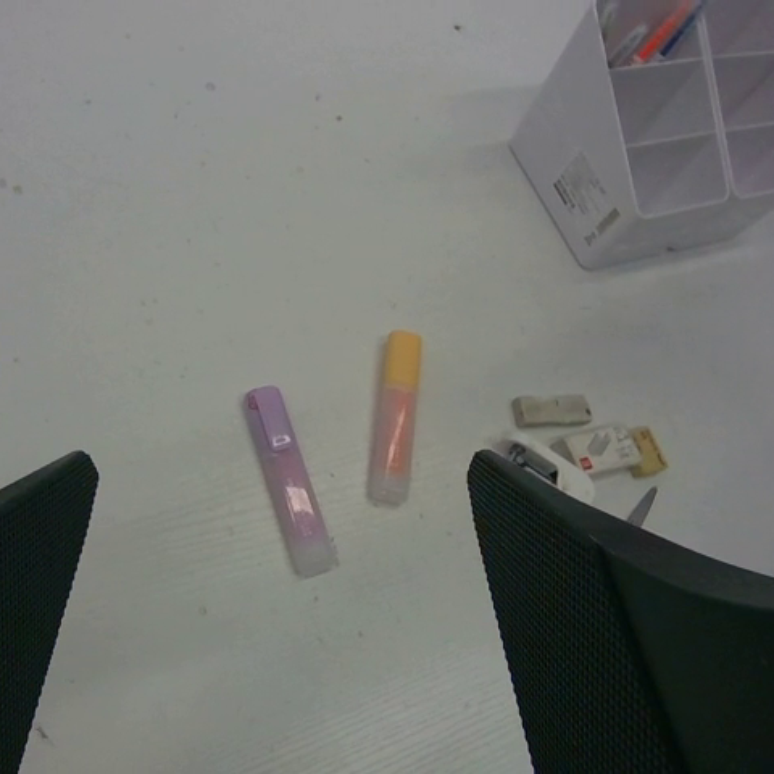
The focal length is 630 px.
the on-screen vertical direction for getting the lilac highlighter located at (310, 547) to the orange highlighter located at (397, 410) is up
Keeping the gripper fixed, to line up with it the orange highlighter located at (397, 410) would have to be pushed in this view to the left.
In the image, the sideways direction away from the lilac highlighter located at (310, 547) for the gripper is left.
